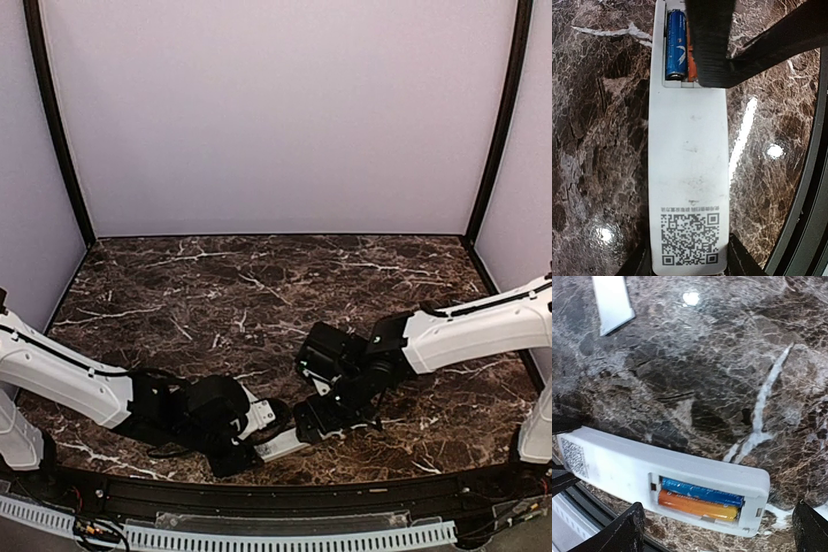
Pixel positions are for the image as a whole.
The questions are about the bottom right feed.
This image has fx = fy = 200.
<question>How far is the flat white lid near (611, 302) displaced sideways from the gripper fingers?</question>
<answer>left 65mm</answer>
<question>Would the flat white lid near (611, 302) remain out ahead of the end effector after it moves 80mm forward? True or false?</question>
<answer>false</answer>
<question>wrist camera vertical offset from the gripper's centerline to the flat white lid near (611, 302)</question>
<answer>up 108mm</answer>
